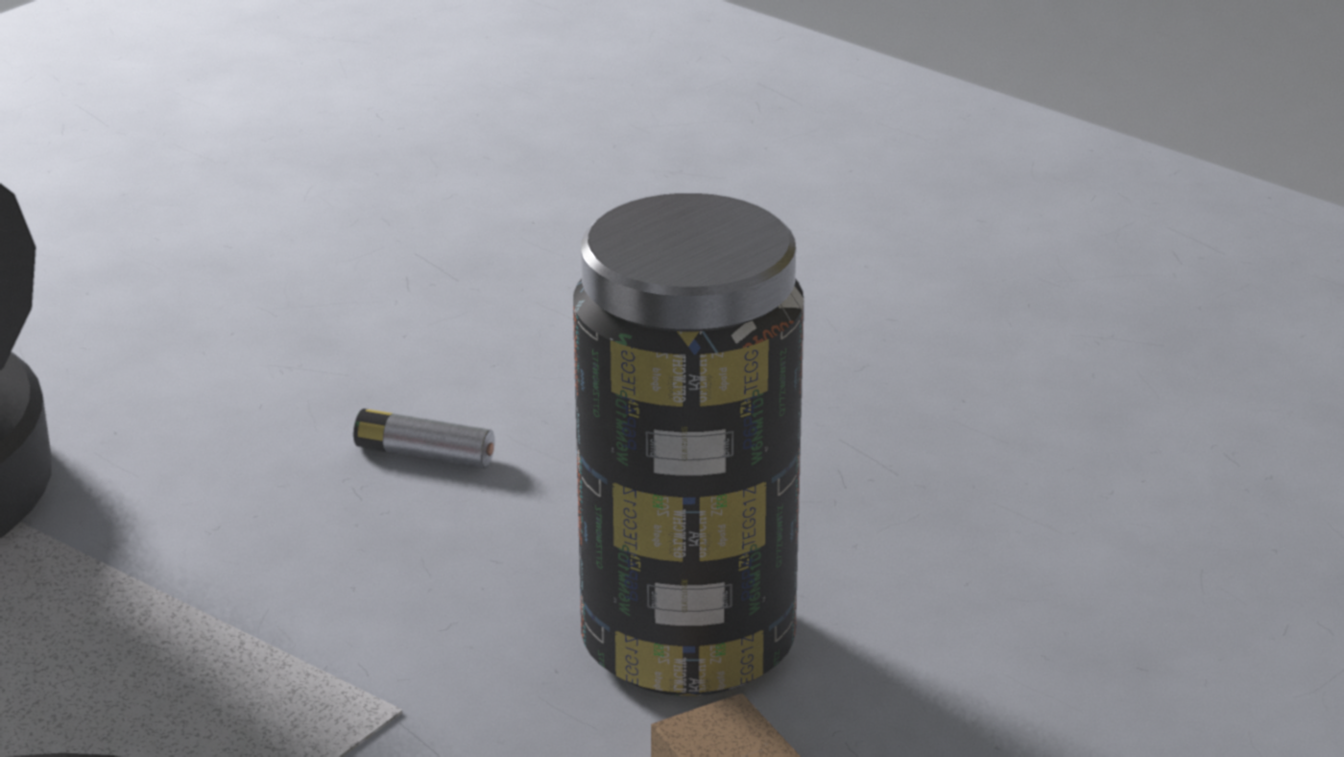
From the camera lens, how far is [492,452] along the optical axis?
3.212 feet

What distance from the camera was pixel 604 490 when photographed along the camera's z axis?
0.831m

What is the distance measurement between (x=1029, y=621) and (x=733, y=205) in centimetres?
17.9

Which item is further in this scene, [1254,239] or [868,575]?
[1254,239]

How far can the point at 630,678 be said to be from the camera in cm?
85.9

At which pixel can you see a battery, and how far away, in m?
(423,438), 0.977 m

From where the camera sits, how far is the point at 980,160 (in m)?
1.195

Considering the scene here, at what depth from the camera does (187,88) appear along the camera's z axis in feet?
4.145

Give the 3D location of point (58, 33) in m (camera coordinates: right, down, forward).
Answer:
(-0.298, -0.168, 1.320)

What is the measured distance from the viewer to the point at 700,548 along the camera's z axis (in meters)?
0.828

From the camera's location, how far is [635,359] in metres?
0.798

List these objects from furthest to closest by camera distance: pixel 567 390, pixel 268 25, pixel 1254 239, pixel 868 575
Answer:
1. pixel 268 25
2. pixel 1254 239
3. pixel 567 390
4. pixel 868 575

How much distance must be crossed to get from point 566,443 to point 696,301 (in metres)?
0.217

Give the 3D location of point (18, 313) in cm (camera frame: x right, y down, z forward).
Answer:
(-22.0, -2.2, 91.6)

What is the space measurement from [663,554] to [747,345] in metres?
0.076

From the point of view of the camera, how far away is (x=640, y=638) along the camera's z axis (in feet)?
2.785

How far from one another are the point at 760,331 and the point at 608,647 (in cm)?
12.4

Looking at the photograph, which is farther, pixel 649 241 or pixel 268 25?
pixel 268 25
